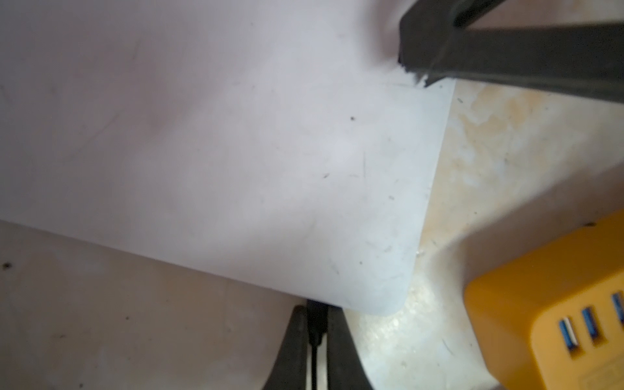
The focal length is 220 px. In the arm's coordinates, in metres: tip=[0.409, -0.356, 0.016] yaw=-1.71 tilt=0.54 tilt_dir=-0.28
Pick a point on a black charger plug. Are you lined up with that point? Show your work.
Black charger plug: at (316, 317)
Spot straight below the gripper: (314, 316)
Offset right in the picture: about 0.000 m
Offset up in the picture: about 0.002 m
Picture right, in the arm's axes = (cos(yaw), sin(yaw)) = (cos(-1.71), sin(-1.71)) = (-0.139, -0.990)
Picture up, in the arm's axes = (-sin(yaw), cos(yaw)) = (0.990, -0.139)
Move = offset right * picture right + offset up * picture up = 0.000 * (-0.139, -0.990) + 0.002 * (0.990, -0.139) = (0.002, 0.000) m
Target = tip + move = (0.409, -0.356) + (0.002, 0.000) = (0.411, -0.356) m
Length of the move = sqrt(0.002^2 + 0.000^2) = 0.002 m
Lined up (within 0.02 m)? 0.002 < 0.02, so yes
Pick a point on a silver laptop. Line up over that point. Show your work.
Silver laptop: at (236, 152)
Spot straight below the gripper: (314, 316)
Offset right in the picture: about -0.031 m
Offset up in the picture: about 0.064 m
Picture right, in the arm's axes = (cos(yaw), sin(yaw)) = (cos(-1.71), sin(-1.71)) = (-0.139, -0.990)
Picture up, in the arm's axes = (-sin(yaw), cos(yaw)) = (0.990, -0.139)
Move = offset right * picture right + offset up * picture up = -0.031 * (-0.139, -0.990) + 0.064 * (0.990, -0.139) = (0.068, 0.022) m
Target = tip + move = (0.409, -0.356) + (0.068, 0.022) = (0.477, -0.334) m
Length of the move = sqrt(0.068^2 + 0.022^2) = 0.071 m
Lined up before moving (within 0.02 m)? 0.071 >= 0.02, so no
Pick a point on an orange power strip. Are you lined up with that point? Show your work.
Orange power strip: at (547, 303)
Spot straight below the gripper: (314, 316)
Offset right in the picture: about 0.082 m
Offset up in the picture: about 0.012 m
Picture right, in the arm's axes = (cos(yaw), sin(yaw)) = (cos(-1.71), sin(-1.71)) = (-0.139, -0.990)
Picture up, in the arm's axes = (-sin(yaw), cos(yaw)) = (0.990, -0.139)
Move = offset right * picture right + offset up * picture up = 0.082 * (-0.139, -0.990) + 0.012 * (0.990, -0.139) = (0.000, -0.083) m
Target = tip + move = (0.409, -0.356) + (0.000, -0.083) = (0.409, -0.439) m
Length of the move = sqrt(0.000^2 + (-0.083)^2) = 0.083 m
Lined up (within 0.02 m)? 0.083 >= 0.02, so no
